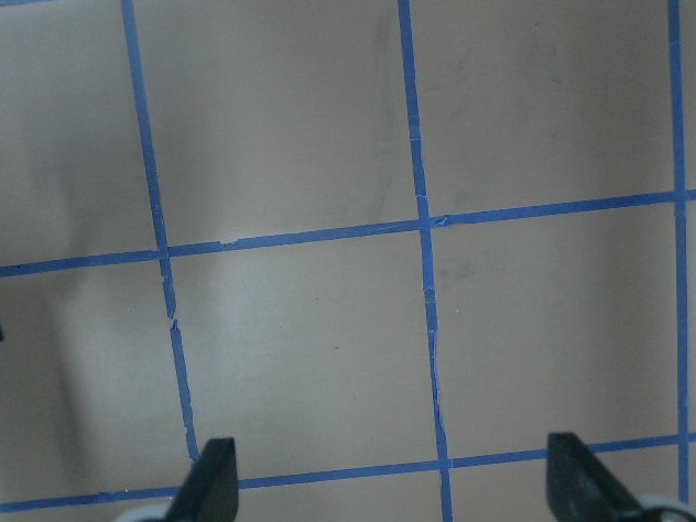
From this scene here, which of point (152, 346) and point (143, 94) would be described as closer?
point (143, 94)

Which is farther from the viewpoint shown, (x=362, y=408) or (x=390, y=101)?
(x=362, y=408)

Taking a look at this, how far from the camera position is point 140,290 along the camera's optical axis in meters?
0.479

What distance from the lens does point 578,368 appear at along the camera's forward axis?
0.486 m

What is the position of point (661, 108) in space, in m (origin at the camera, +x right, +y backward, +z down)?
(0.280, -0.455, -0.136)

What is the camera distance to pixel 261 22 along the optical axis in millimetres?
448

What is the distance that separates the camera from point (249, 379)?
489 mm

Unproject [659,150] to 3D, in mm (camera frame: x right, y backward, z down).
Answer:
(281, -459, -100)

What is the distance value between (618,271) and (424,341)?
0.628ft

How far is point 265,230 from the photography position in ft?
1.546

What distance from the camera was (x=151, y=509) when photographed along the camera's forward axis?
506 mm

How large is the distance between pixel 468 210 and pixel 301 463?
0.956 feet

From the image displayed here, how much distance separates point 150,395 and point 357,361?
202 mm

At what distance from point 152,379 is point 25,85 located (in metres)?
0.290

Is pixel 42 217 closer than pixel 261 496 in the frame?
Yes

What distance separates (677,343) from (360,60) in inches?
15.62

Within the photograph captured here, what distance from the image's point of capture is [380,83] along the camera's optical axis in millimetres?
454

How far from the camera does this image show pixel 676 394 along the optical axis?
1.604ft

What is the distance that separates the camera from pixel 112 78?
0.454 metres

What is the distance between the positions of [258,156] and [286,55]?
0.301 feet

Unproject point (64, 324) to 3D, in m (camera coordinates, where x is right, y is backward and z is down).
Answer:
(-0.268, -0.483, 0.060)
